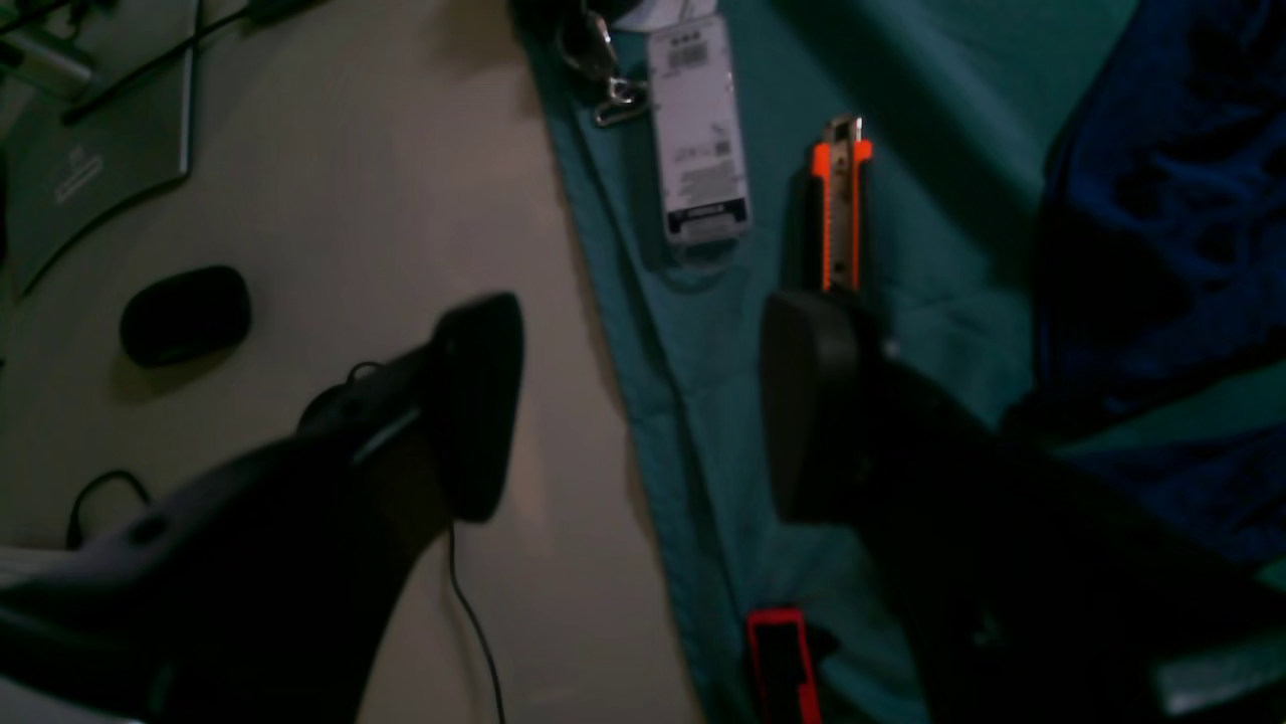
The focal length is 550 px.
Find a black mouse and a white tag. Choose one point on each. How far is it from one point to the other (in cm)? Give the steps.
Black mouse: pixel (186, 314), depth ≈ 42.3 cm
White tag: pixel (698, 132), depth ≈ 30.8 cm
Offset across the image ≈ 40.2 cm
Depth offset = 42.3 - 30.8 = 11.5 cm
Distance = √(offset across the image² + depth offset²) = √(40.2² + 11.5²) = 41.8 cm
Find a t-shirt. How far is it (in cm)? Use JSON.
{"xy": [1165, 221], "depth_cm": 24.5}
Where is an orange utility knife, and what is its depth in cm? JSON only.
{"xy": [839, 212], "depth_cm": 28.7}
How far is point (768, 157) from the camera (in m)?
0.310
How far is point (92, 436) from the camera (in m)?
0.473
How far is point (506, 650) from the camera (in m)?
0.334
